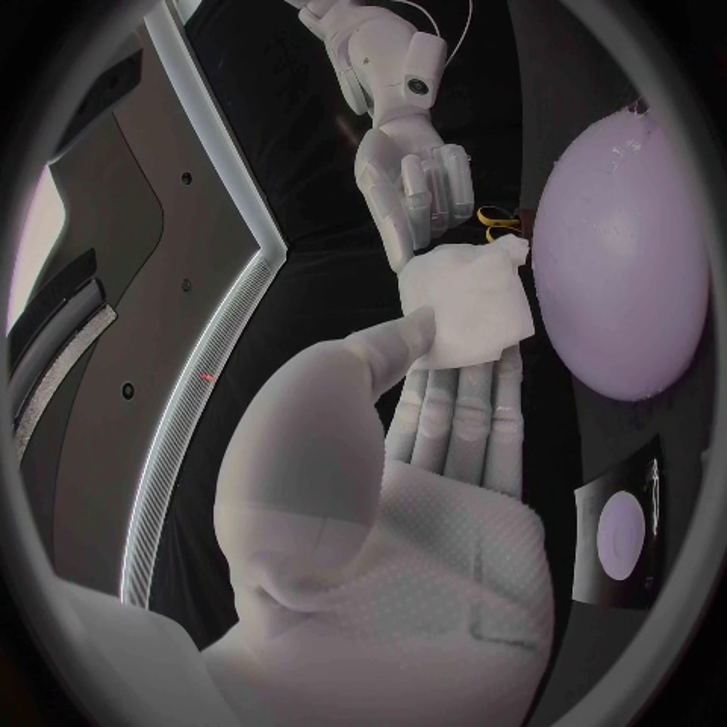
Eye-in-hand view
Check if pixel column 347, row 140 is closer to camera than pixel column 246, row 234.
Yes
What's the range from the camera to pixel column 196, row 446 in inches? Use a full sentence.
The camera is separated from pixel column 196, row 446 by 37.3 in.
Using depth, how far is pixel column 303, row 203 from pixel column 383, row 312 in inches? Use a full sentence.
A string stretched from pixel column 303, row 203 to pixel column 383, row 312 would measure 33.3 in.
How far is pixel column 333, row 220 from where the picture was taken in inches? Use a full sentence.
The estimated depth of pixel column 333, row 220 from the camera is 44.5 in.
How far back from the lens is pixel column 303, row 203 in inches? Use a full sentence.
From where the picture was taken, pixel column 303, row 203 is about 43.9 in away.
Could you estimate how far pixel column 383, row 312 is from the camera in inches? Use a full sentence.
In camera coordinates, pixel column 383, row 312 has a depth of 32.7 in.
